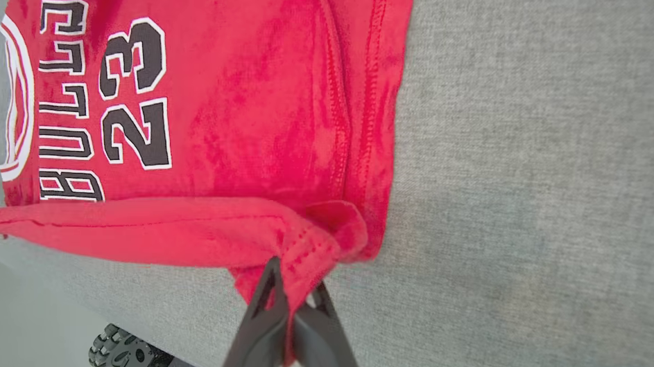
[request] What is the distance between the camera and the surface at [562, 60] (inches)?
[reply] It's 5.4 inches away.
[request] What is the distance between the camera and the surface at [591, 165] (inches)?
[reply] It's 5.1 inches away.
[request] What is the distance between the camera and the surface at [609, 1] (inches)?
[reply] It's 5.3 inches away.
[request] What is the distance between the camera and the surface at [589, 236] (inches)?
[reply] It's 5.0 inches away.
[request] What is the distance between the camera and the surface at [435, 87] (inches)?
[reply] It's 6.0 inches away.
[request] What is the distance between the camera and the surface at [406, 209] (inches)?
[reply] It's 5.9 inches away.
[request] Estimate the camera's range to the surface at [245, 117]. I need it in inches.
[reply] The camera is 7.0 inches from the surface at [245, 117].
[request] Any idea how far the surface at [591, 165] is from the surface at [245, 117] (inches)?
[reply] Looks like 5.7 inches.
